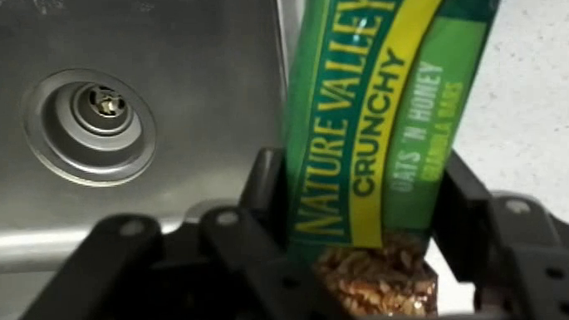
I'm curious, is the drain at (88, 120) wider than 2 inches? yes
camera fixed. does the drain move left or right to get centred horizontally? right
